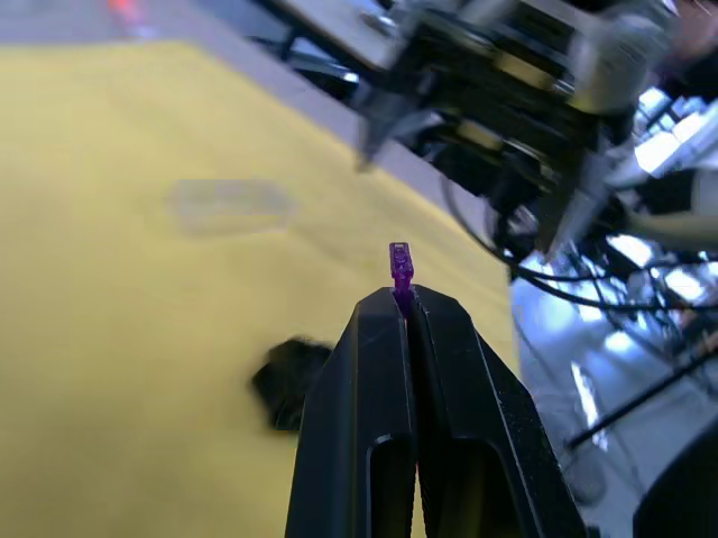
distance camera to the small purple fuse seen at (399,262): 97 mm
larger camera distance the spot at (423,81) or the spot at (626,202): The spot at (626,202)
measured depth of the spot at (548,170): 178 mm
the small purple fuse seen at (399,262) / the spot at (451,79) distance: 122 mm
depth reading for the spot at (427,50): 184 mm
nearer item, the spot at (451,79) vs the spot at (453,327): The spot at (453,327)
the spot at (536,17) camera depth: 165 mm
